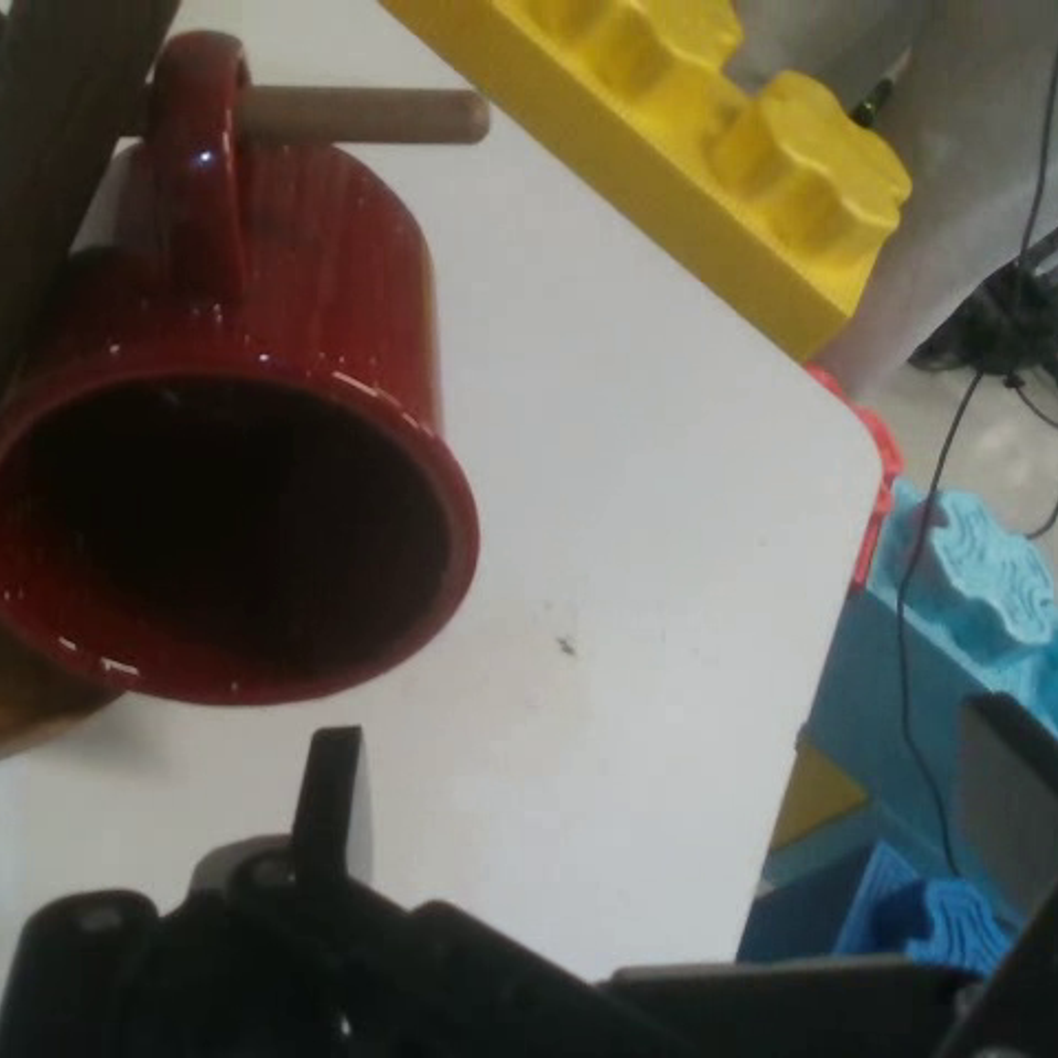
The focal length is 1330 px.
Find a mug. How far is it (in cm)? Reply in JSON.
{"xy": [214, 508], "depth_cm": 32.9}
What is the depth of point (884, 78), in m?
1.078
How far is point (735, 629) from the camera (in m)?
0.463
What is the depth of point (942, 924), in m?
0.751
